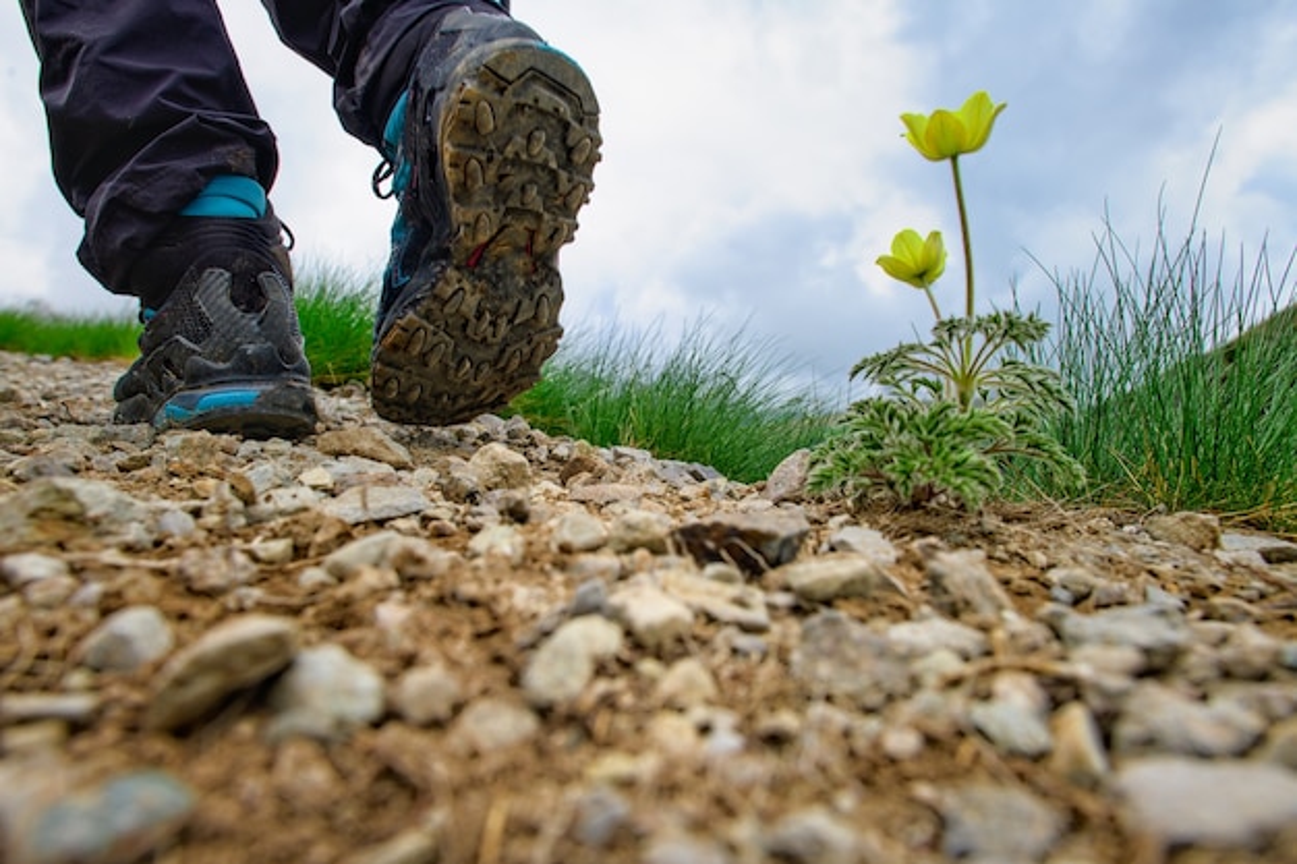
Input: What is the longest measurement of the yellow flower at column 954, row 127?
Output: 5 centimeters
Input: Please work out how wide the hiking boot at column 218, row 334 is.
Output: 10 centimeters
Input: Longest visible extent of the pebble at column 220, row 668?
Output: 5 centimeters
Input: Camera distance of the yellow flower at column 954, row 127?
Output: 55 centimeters
